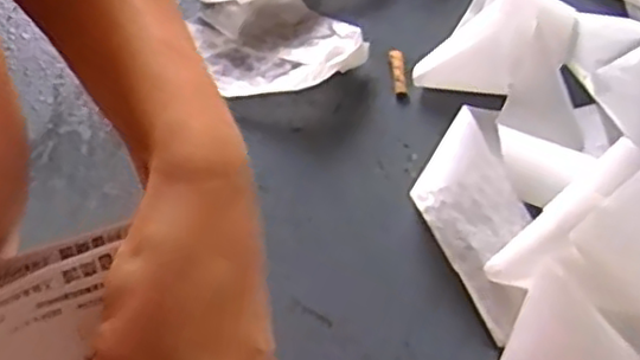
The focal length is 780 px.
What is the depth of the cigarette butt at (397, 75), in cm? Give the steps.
Endpoints: (394, 48), (403, 101)
Physical size ~ 4.7 cm
Size in the image = sqrt((403 - 394)**2 + (101 - 48)**2) = 54 px
Depth = focal length * physical size / size in the image = 780 * 4.7 / 54 = 67.9 cm
